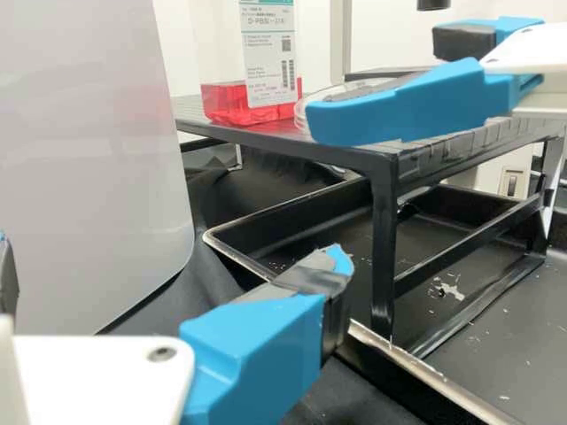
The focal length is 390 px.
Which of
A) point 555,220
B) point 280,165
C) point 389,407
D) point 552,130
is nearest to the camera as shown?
point 389,407

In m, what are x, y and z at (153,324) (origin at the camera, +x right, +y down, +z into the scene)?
(-0.111, 0.096, 0.347)

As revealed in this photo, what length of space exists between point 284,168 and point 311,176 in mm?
74

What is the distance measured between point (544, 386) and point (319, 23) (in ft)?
2.990

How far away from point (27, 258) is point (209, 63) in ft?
0.689

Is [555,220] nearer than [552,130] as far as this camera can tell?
No

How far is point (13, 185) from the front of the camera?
10.60 inches

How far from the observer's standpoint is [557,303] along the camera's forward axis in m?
0.342

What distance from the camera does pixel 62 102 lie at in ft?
0.930

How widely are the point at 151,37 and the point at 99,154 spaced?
0.110 m

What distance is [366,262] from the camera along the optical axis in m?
0.424

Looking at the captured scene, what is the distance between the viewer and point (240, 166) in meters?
0.831

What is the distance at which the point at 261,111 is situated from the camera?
34.3cm

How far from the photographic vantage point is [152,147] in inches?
13.87

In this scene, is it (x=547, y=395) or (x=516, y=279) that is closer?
(x=547, y=395)

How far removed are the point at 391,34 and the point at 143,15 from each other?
722 mm

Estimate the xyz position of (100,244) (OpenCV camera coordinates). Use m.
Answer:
(-0.147, 0.025, 0.325)

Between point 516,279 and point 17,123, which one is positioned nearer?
point 17,123

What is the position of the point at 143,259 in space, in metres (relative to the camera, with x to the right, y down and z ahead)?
(-0.126, 0.042, 0.364)

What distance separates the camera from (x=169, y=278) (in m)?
0.395

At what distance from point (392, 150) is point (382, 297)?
90mm

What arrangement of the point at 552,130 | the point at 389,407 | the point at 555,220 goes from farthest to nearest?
the point at 555,220 > the point at 552,130 > the point at 389,407

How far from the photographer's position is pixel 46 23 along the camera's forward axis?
0.268 meters
